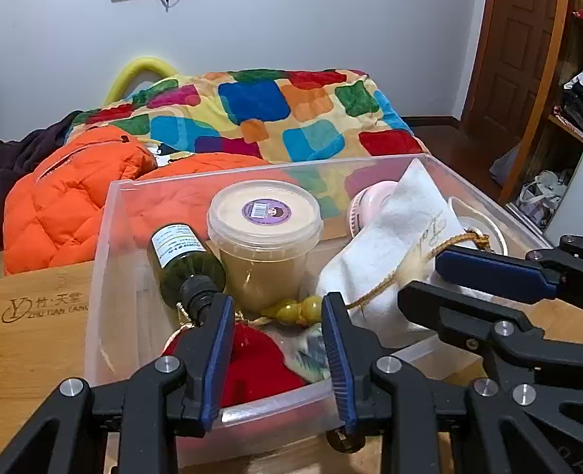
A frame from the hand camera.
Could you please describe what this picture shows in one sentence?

A black gripper is in front of a clear plastic bin holding assorted items on a wooden surface, with an orange puffy item and a multicoloured patterned fabric behind it.

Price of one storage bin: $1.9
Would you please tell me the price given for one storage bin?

The price given for one storage bin is $1.9.

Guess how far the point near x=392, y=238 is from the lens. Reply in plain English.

Close to 0.189m.

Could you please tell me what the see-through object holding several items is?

It is a clear plastic bin.

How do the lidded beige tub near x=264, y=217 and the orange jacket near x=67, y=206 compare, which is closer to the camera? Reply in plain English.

I'd say the lidded beige tub.

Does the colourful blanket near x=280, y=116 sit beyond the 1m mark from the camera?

No.

